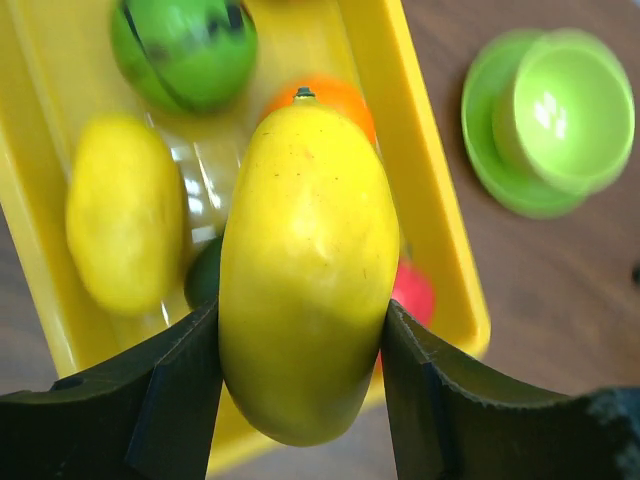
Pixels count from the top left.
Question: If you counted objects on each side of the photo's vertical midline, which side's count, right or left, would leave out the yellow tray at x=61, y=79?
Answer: right

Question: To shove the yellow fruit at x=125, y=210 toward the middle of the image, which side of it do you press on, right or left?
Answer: left

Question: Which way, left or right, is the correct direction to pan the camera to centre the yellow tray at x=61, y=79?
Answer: left

